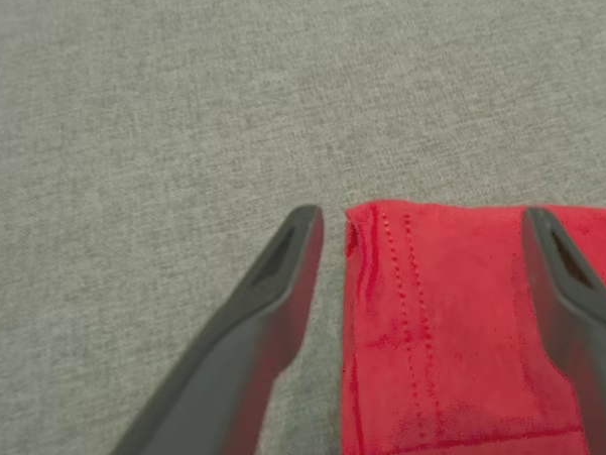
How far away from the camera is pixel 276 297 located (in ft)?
0.27

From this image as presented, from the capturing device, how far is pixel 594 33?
0.15 m

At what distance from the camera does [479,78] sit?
153 millimetres

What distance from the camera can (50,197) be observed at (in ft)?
0.53

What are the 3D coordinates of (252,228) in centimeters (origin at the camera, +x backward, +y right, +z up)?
(-14.4, -1.3, 0.0)

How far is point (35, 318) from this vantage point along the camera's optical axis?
0.14 meters

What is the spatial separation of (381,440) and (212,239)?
69 millimetres

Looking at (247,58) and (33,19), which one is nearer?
(247,58)

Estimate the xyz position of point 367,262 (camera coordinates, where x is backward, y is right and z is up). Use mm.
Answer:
(-127, 17, -9)

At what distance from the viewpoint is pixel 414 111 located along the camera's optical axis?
5.97 inches

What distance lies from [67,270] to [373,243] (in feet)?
0.27

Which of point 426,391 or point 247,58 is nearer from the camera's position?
point 426,391

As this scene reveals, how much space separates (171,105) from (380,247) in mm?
87

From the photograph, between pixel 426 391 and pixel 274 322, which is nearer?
pixel 274 322

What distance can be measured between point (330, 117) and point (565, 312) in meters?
0.10

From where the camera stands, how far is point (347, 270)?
13.1cm

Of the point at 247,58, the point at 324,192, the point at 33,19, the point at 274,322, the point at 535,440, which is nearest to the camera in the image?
the point at 274,322

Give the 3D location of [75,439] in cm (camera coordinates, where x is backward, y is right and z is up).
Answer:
(-12.9, -5.2, -4.9)

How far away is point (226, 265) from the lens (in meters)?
0.14

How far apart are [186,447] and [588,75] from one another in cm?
15.6

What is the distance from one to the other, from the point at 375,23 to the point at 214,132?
6.9 cm

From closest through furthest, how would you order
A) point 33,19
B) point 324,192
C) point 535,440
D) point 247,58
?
1. point 535,440
2. point 324,192
3. point 247,58
4. point 33,19

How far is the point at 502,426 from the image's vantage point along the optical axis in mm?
107
